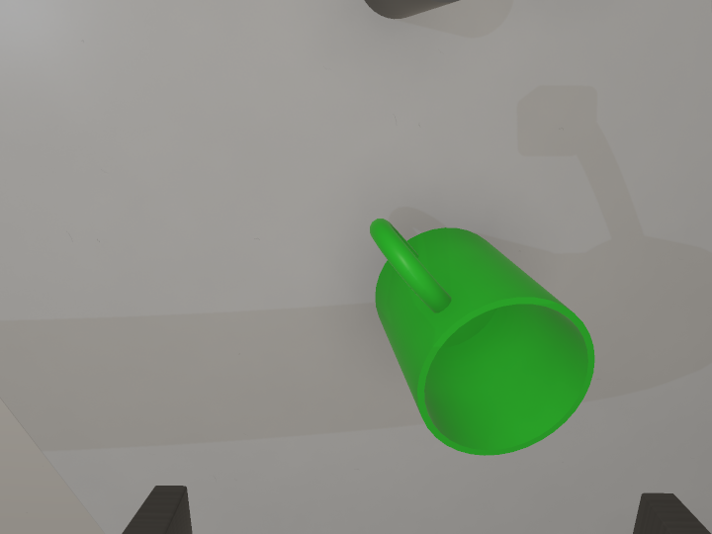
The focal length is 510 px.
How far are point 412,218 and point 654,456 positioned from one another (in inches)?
10.64

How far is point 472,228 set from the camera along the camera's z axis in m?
0.284

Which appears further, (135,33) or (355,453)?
(355,453)

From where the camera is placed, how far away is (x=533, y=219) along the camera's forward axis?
0.288m

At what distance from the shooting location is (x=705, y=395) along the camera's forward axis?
0.360 m

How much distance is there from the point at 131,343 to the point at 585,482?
328mm

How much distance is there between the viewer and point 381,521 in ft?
1.170

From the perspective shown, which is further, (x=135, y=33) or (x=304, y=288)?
(x=304, y=288)

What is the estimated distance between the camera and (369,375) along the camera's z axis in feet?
1.016

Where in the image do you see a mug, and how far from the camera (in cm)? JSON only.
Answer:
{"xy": [489, 358], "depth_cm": 28.4}

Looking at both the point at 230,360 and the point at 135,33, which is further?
the point at 230,360

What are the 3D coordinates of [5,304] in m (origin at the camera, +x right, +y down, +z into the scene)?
(-0.178, 0.019, 0.259)

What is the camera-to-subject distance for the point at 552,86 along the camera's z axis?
0.858 feet

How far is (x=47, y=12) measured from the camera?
8.51 inches

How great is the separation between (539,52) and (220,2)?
0.507ft

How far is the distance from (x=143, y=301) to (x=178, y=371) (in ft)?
0.153

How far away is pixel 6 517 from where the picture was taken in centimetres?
119.7

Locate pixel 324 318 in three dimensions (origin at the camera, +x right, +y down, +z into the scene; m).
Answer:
(-0.018, 0.030, 0.291)
